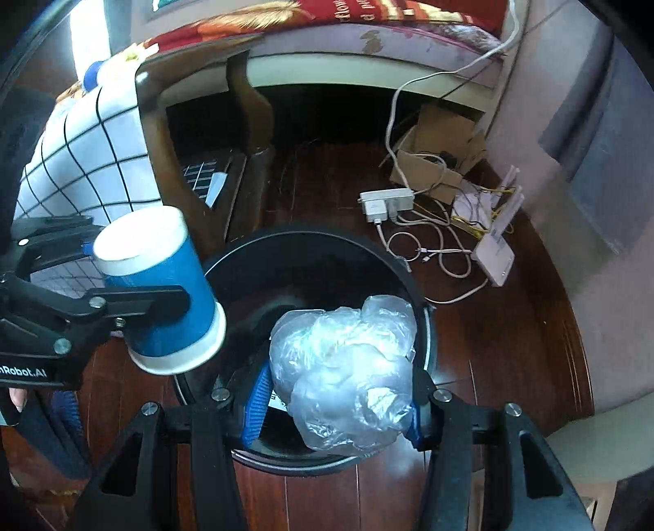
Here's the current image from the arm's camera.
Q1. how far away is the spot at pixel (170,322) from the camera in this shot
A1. The spot at pixel (170,322) is at a depth of 10.9cm.

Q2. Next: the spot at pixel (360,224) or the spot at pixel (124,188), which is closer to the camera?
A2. Between the spot at pixel (360,224) and the spot at pixel (124,188), the one more in the foreground is the spot at pixel (124,188).

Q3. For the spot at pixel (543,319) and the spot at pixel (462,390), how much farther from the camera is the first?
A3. The extra depth of the spot at pixel (543,319) over the spot at pixel (462,390) is 6.8cm.

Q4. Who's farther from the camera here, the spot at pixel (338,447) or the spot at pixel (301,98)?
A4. In terms of distance to the camera, between the spot at pixel (338,447) and the spot at pixel (301,98) the larger belongs to the spot at pixel (301,98).

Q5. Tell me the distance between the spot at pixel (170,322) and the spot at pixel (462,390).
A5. The 3D distance between the spot at pixel (170,322) and the spot at pixel (462,390) comes to 49.1cm.

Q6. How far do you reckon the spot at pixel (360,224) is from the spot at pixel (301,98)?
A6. Straight-line distance, the spot at pixel (360,224) to the spot at pixel (301,98): 47.7cm.

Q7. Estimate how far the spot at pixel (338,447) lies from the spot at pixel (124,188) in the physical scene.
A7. The distance from the spot at pixel (124,188) to the spot at pixel (338,447) is 22.8cm.

